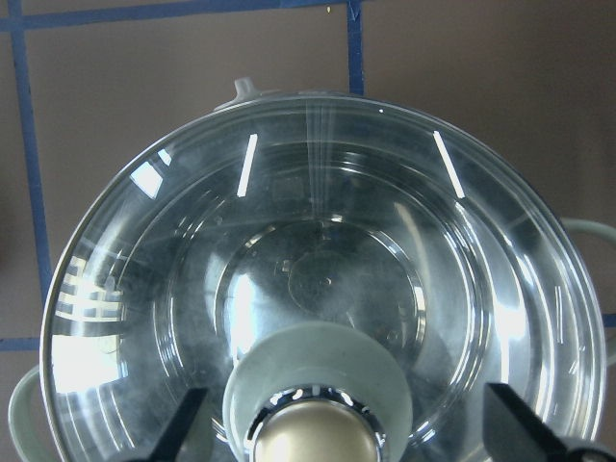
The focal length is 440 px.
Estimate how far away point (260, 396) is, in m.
0.151
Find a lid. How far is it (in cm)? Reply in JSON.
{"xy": [452, 276], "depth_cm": 24.6}
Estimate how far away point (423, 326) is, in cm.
26.8
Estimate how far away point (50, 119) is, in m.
0.322
